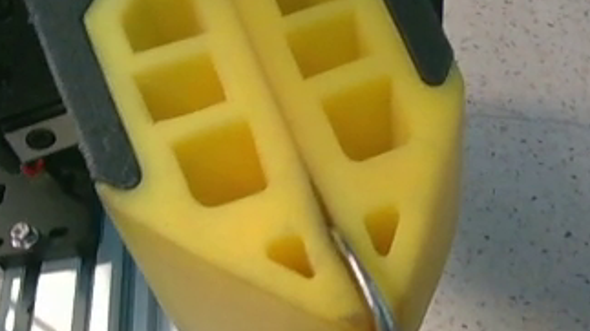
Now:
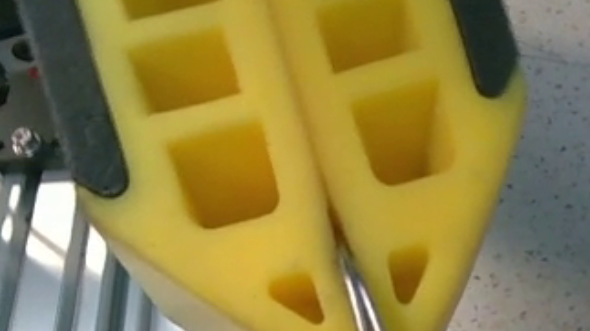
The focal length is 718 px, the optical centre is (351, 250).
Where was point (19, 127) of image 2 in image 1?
[17, 222]
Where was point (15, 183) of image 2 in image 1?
[16, 277]
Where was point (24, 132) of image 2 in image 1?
[22, 227]
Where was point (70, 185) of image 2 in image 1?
[69, 274]
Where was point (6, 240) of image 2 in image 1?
out of view
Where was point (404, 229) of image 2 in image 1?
moved
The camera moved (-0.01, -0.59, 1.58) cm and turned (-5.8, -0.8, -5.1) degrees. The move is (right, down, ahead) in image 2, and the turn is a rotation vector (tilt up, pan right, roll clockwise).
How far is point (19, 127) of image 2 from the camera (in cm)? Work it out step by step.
Match in image 1: (17, 222)
Lens distortion: small
With the camera's turn undone = (17, 222) rotated by (5.8, 0.8, 5.1) degrees = (33, 120)
Disparity in x = 33 - 19 = 14 px
Pixels from centre = 33 - 351 = -318 px
Depth = (focal length * move right - pixels from centre * move ahead) / disparity = (718 * (-0.01) - (-318) * 1.58) / 14 = (-7.18 - (-502.44)) / 14 = 495.26 / 14 = 35.4 cm
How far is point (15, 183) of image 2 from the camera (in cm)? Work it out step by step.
Match in image 1: (16, 277)
Lens distortion: small
With the camera's turn undone = (16, 277) rotated by (5.8, 0.8, 5.1) degrees = (29, 175)
Disparity in x = 29 - 15 = 14 px
Pixels from centre = 29 - 351 = -322 px
Depth = (focal length * move right - pixels from centre * move ahead) / disparity = (718 * (-0.01) - (-322) * 1.58) / 14 = (-7.18 - (-508.76)) / 14 = 501.58 / 14 = 35.8 cm
